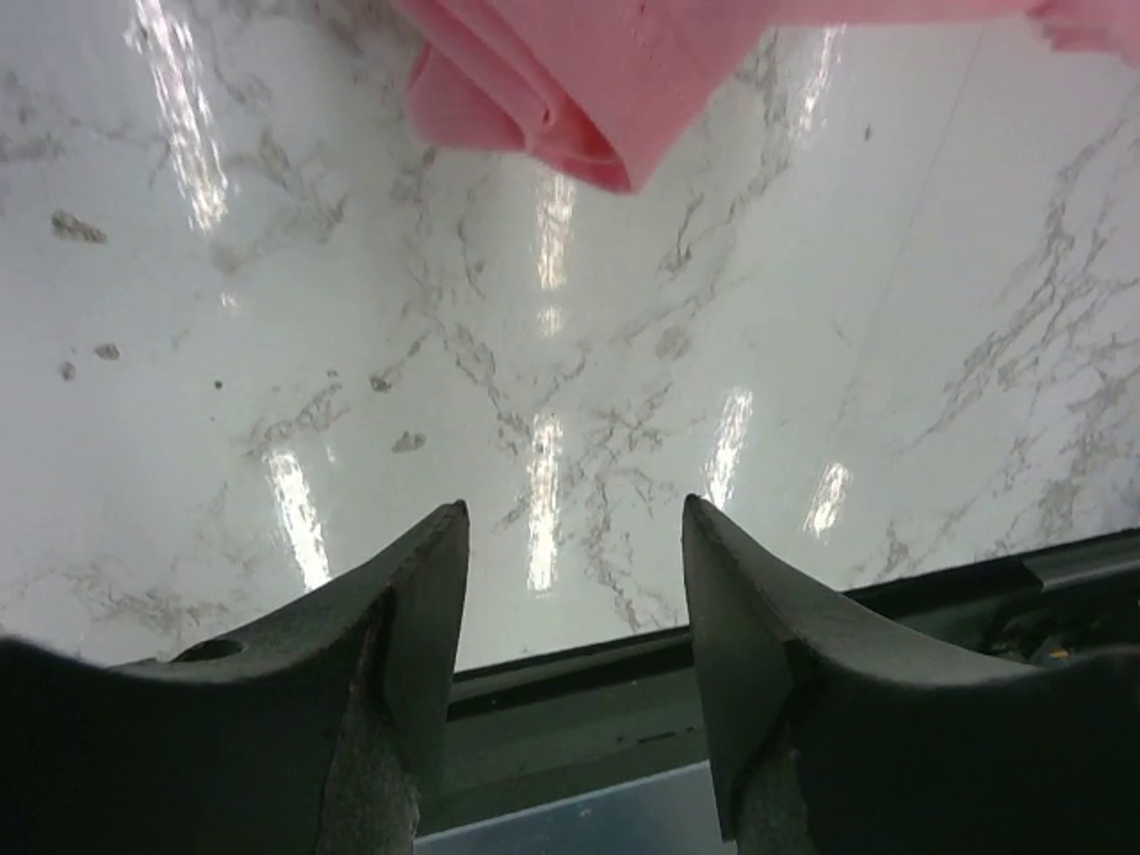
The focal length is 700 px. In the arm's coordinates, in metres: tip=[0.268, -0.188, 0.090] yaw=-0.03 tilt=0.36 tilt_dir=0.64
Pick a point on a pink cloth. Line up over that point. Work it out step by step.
Pink cloth: at (579, 84)
Going straight down, the gripper lands at: (497, 334)
Error right in the picture ≈ 0.013 m
Error up in the picture ≈ 0.077 m
Picture right, in the arm's axes = (cos(yaw), sin(yaw)) = (cos(-0.03), sin(-0.03)) = (1.000, -0.030)
Picture up, in the arm's axes = (-sin(yaw), cos(yaw)) = (0.030, 1.000)
Move = error right × picture right + error up × picture up = 0.013 × (1.000, -0.030) + 0.077 × (0.030, 1.000) = (0.015, 0.077) m
Goal = tip + move = (0.268, -0.188) + (0.015, 0.077) = (0.283, -0.111) m
Length of the move = √(0.015² + 0.077²) = 0.078 m
Lined up to begin with (within 0.02 m)? 0.078 ≥ 0.02, so no
